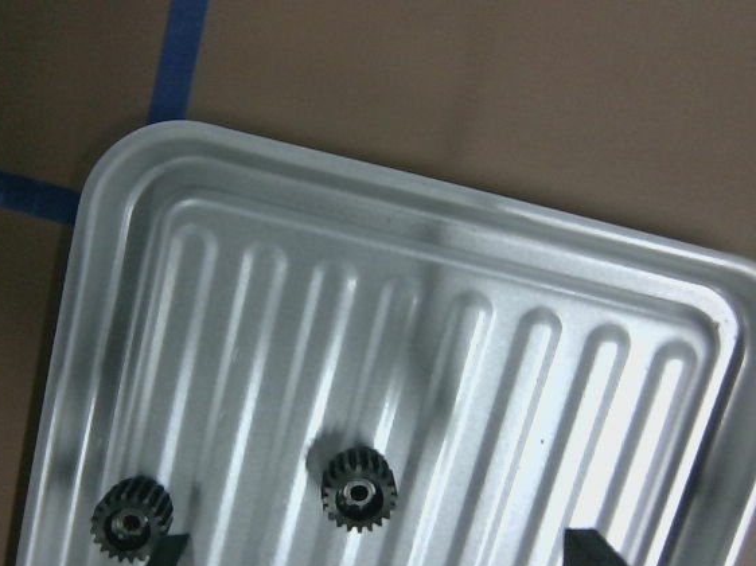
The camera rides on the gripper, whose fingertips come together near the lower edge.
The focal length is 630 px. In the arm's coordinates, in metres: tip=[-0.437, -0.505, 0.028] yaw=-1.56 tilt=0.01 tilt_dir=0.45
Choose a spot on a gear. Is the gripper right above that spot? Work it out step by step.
Gear: at (359, 490)
Going straight down, the gripper lands at: (370, 522)
Error right in the picture: about -0.003 m
Error up in the picture: about 0.008 m
Picture right, in the arm's axes = (cos(yaw), sin(yaw)) = (cos(-1.56), sin(-1.56)) = (0.011, -1.000)
Picture up, in the arm's axes = (-sin(yaw), cos(yaw)) = (1.000, 0.011)
Move = error right * picture right + error up * picture up = -0.003 * (0.011, -1.000) + 0.008 * (1.000, 0.011) = (0.008, 0.003) m
New position = tip + move = (-0.437, -0.505) + (0.008, 0.003) = (-0.429, -0.502) m
Distance to move = sqrt(0.008^2 + 0.003^2) = 0.009 m
Lined up (within 0.02 m)? 0.009 < 0.02, so yes
